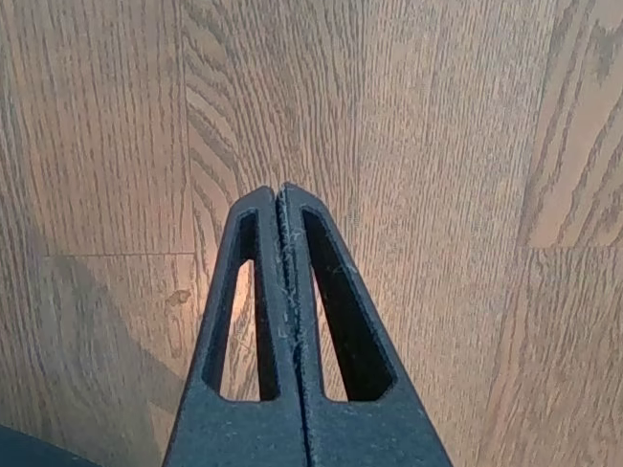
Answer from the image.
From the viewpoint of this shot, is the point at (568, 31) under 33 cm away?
No.

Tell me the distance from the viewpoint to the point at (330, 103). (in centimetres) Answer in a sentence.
I'd estimate 44.0 cm.

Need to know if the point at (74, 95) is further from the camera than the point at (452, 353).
No.

